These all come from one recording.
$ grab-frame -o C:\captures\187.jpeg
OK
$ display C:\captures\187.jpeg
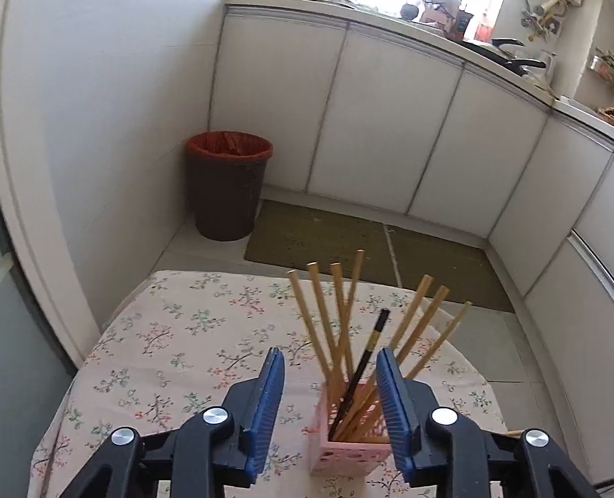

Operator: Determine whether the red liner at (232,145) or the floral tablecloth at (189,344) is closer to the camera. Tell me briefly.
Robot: The floral tablecloth, by the look of it.
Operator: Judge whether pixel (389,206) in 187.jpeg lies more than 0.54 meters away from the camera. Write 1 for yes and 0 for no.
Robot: 1
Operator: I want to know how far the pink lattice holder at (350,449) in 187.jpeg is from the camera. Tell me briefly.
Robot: About 0.222 meters.
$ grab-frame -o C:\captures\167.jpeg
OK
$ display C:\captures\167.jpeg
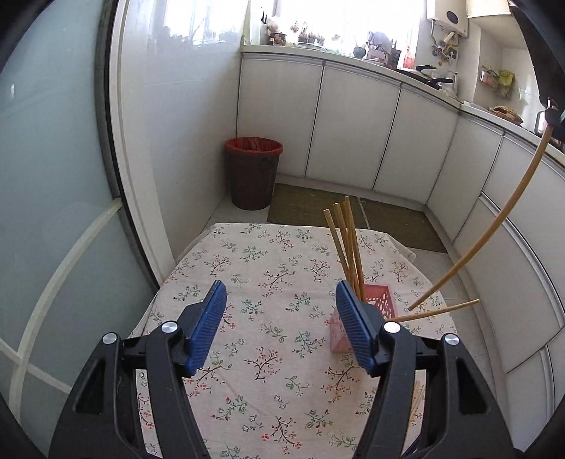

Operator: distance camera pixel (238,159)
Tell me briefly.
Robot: It's 0.868 meters away.
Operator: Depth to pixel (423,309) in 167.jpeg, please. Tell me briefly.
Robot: Depth: 0.376 meters.
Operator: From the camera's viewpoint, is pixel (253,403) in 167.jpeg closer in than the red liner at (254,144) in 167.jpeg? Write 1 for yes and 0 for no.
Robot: 1
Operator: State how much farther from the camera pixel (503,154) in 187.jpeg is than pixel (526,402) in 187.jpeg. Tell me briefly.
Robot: The gap is 0.323 meters.
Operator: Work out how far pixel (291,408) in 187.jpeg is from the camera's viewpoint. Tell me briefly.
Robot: Around 0.349 meters.
